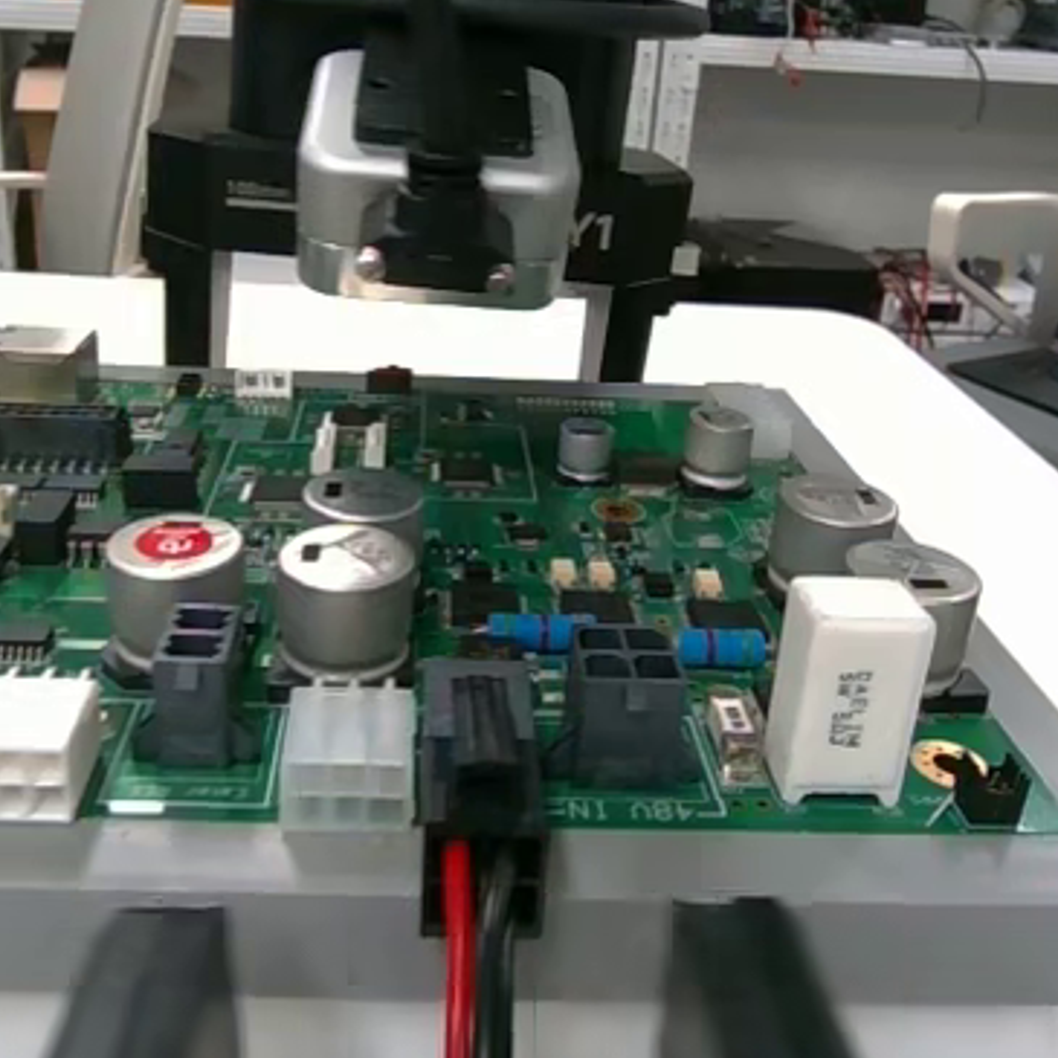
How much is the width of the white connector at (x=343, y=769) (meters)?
0.014
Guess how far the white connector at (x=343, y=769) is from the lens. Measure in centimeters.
12.0
